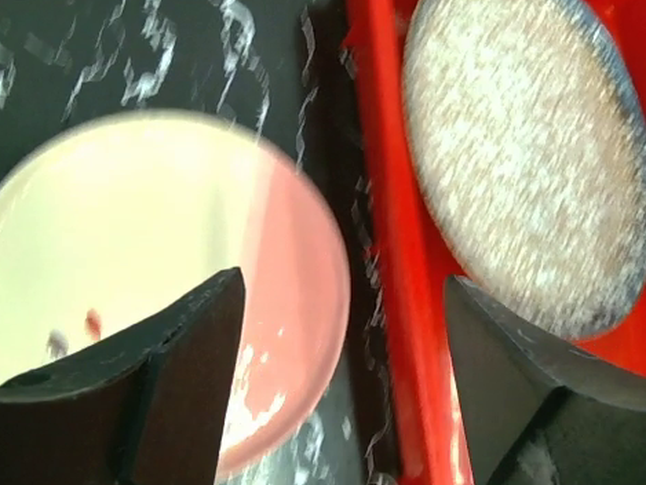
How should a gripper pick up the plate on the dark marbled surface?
Grip it gently by the rim and keep it level while lifting.

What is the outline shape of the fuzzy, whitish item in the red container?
An elongated oval

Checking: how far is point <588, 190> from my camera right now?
Roughly 39.7cm

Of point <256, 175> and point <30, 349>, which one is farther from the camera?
Point <256, 175>

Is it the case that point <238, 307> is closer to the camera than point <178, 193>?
Yes

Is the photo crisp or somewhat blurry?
Somewhat blurry

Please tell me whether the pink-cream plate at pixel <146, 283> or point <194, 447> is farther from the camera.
The pink-cream plate at pixel <146, 283>

